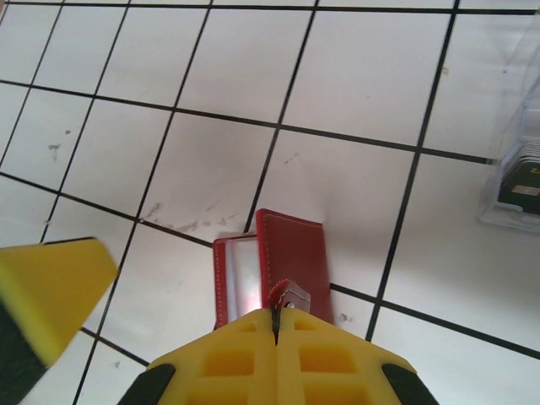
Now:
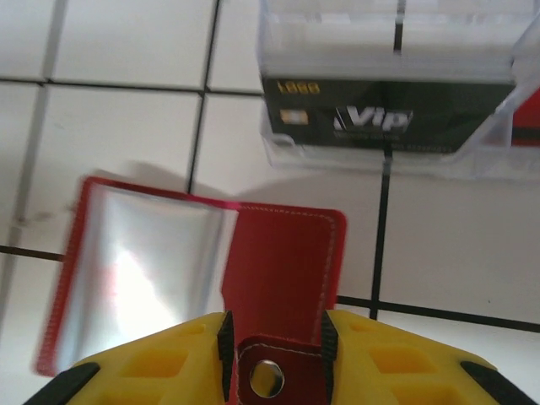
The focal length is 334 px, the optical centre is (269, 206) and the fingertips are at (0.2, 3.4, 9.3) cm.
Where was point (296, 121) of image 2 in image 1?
[525, 192]
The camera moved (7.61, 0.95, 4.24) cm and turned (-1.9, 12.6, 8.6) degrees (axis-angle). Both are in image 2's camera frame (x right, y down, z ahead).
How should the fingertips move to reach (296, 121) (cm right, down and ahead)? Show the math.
In image 1: (525, 192)
Lens distortion: small
Corrected for the turn = (525, 192) rotated by (1.9, -12.6, -8.6) degrees = (420, 155)
Shift in x = 420 - 296 = 124 px
Pixels from centre = 420 - 269 = 151 px
Depth = (focal length · move right - pixels from centre · move ahead) / shift = (334 · 7.61 - 151 · 4.24) / 124 = (2541.74 - 640.24) / 124 = 1901.5 / 124 = 15.3 cm
Right of the camera = (x - centre x) · depth / focal length = (296 - 269) · 15.3 / 334 = 1.2 cm
Down from the camera = (y - centre y) · depth / focal length = (121 - 206) · 15.3 / 334 = -3.9 cm
From the fingertips = (right, down, depth) - fingertips = (1.2, -3.9, 15.3) - (0.2, 3.4, 9.3) = (1.0, -7.3, 6.0) cm
Between the fingers? no
